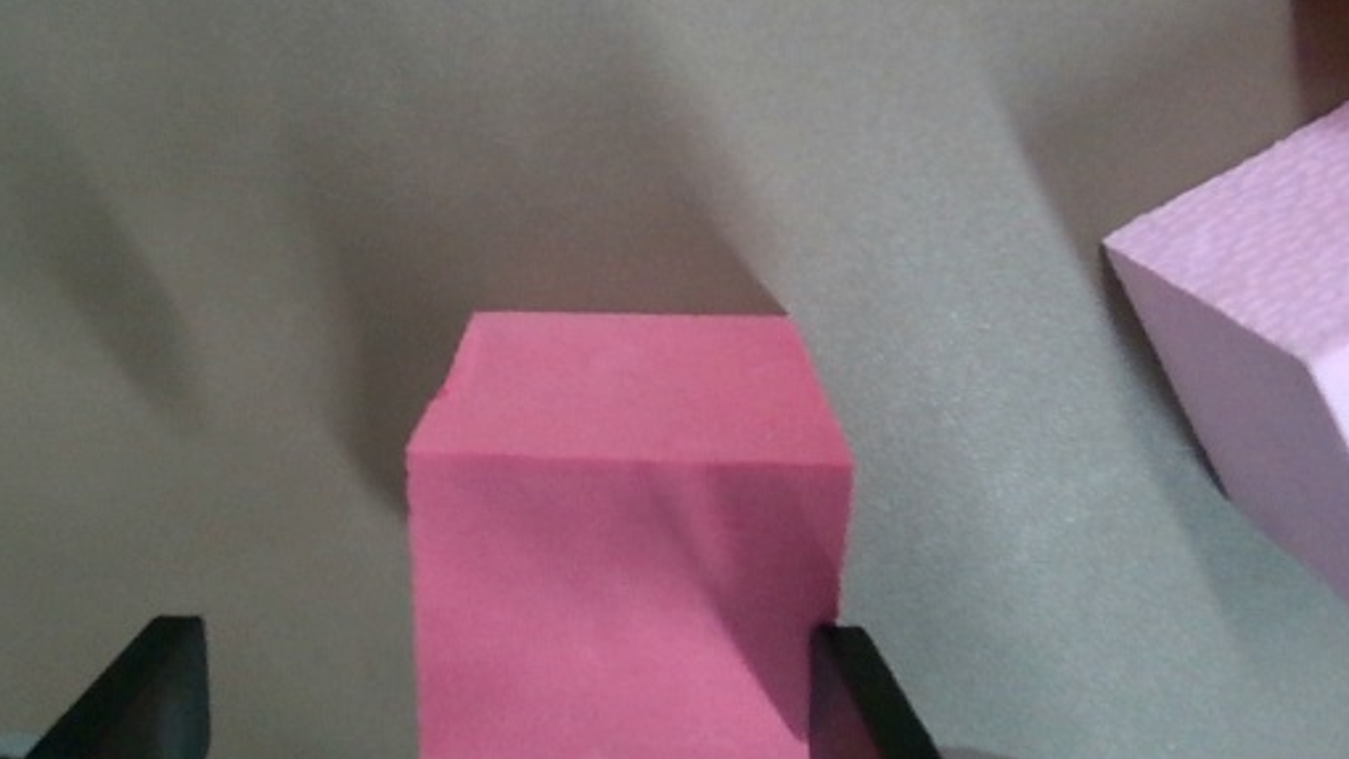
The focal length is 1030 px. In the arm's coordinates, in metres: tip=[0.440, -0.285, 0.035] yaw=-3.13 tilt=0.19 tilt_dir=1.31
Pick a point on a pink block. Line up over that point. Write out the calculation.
Pink block: at (628, 479)
Where the gripper would land: (510, 679)
Offset right in the image ≈ 0.019 m
Offset up in the image ≈ 0.042 m
Image right, in the arm's axes = (cos(yaw), sin(yaw)) = (cos(-3.13), sin(-3.13)) = (-1.000, -0.012)
Image up, in the arm's axes = (-sin(yaw), cos(yaw)) = (0.012, -1.000)
Move = offset right * image right + offset up * image up = 0.019 * (-1.000, -0.012) + 0.042 * (0.012, -1.000) = (-0.018, -0.042) m
New position = tip + move = (0.440, -0.285) + (-0.018, -0.042) = (0.422, -0.327) m
Length of the move = sqrt((-0.018)^2 + (-0.042)^2) = 0.046 m
Already lined up (within 0.02 m)? 0.046 >= 0.02, so no
